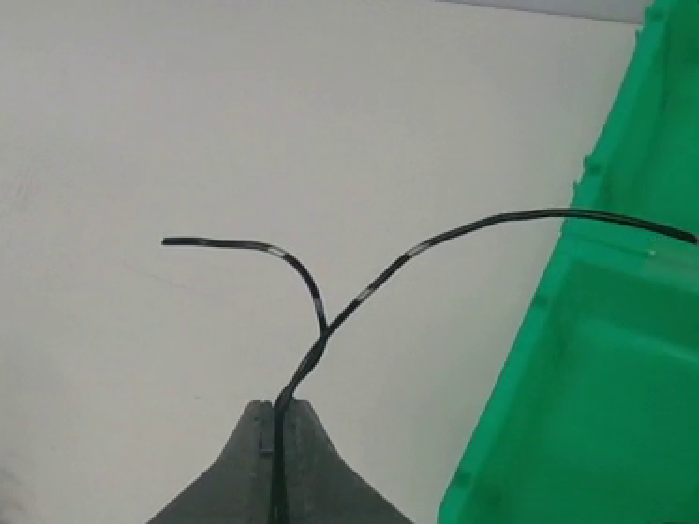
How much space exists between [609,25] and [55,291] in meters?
0.425

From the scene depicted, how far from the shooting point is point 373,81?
0.524 metres

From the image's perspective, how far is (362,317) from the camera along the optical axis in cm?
45.2

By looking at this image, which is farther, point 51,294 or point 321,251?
point 51,294

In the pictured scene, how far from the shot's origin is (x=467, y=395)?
1.352 ft

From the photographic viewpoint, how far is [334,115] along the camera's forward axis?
1.719 ft

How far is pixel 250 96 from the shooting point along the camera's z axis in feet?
1.829

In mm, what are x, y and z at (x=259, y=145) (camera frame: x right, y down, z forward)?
(-66, -84, 535)

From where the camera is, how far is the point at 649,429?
0.375 m

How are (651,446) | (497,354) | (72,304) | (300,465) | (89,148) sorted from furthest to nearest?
(89,148), (72,304), (497,354), (651,446), (300,465)

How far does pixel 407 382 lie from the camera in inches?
16.79

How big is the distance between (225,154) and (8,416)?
0.822 ft

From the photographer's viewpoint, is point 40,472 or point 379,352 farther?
point 40,472

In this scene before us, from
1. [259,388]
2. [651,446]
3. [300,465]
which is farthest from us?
[259,388]

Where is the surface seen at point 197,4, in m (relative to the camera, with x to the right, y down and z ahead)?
(-0.127, -0.212, 0.617)

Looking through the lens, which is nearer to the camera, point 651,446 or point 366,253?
point 651,446

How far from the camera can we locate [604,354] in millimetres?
396

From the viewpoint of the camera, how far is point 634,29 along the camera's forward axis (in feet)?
1.561

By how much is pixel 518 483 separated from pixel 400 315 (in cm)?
12.0

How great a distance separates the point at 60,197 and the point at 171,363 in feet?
0.633

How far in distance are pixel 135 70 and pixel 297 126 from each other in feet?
0.571

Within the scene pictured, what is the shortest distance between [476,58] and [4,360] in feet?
1.322

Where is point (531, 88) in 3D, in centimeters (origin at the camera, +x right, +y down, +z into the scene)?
(11.3, -10.7, 48.0)
